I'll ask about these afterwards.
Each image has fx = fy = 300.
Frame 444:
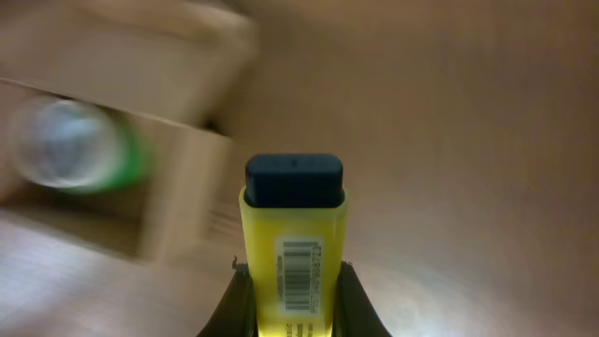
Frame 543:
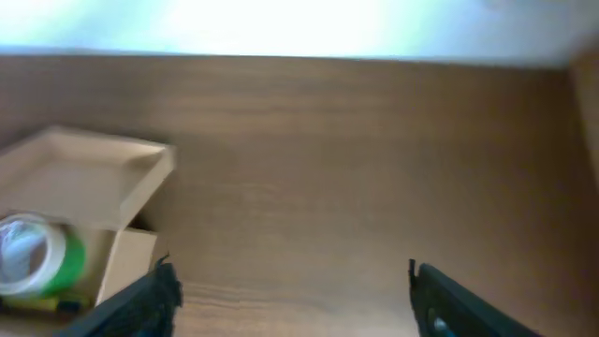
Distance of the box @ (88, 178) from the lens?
Approx. 0.433 m

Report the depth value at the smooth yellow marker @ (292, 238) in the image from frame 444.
Approx. 0.071 m

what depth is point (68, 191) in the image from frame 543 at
Approx. 0.403 m

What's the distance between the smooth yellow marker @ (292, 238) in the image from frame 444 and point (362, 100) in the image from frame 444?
Approx. 0.287 m

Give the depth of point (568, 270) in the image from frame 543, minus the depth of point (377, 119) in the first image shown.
0.120 m

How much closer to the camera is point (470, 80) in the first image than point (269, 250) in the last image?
0.137 m

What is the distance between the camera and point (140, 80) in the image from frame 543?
Approx. 0.533 m

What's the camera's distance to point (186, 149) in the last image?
Approx. 0.497 m

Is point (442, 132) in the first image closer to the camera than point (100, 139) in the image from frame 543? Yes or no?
Yes

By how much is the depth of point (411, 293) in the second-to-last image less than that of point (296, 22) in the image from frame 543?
0.143 m

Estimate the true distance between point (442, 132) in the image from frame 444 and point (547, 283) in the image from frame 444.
Approx. 0.191 m

